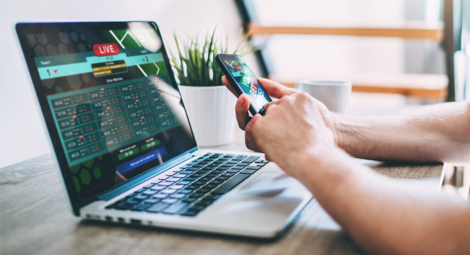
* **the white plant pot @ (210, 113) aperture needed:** 0.11 m
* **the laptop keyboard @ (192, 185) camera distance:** 0.81 m
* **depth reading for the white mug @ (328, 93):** 1.15 m
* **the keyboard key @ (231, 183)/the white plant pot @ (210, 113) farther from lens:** the white plant pot
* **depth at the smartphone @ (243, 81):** 0.92 m
